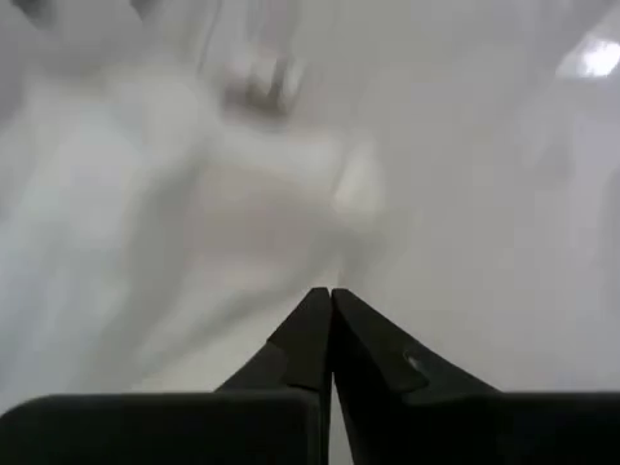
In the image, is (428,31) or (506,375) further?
(428,31)

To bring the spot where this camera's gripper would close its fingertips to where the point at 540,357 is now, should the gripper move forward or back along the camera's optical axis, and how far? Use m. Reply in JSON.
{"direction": "forward", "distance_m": 0.070}

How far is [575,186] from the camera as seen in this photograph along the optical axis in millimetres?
217

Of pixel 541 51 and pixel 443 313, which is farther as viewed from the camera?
pixel 541 51

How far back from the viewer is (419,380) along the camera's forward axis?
2.42 inches

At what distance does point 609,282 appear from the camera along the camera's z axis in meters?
0.20

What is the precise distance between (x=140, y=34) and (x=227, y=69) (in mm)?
50

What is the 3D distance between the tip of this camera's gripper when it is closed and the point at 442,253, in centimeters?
9.9

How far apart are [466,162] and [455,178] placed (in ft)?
0.04

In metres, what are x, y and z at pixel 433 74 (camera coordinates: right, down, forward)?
(0.067, -0.087, 0.233)

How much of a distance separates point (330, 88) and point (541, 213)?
0.12 meters

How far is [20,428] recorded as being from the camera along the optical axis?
34 millimetres

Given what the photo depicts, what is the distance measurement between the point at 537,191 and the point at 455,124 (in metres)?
0.05

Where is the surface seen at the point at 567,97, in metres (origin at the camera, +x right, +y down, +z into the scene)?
(0.144, -0.076, 0.241)

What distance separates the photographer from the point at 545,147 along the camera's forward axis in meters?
0.22

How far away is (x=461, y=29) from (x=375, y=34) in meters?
0.05

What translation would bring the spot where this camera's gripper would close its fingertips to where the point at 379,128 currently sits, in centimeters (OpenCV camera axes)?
(3.0, -7.3, 10.4)

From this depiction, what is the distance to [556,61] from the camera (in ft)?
0.82

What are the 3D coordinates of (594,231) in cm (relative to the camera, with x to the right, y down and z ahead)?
(13.8, 0.0, 20.8)

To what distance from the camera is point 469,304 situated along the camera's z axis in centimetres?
18.4

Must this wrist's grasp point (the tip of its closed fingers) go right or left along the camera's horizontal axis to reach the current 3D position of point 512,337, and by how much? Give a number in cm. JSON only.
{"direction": "right", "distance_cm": 8.1}

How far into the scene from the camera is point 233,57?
0.714 ft

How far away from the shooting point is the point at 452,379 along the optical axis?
6.2 cm

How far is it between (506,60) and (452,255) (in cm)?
13.1
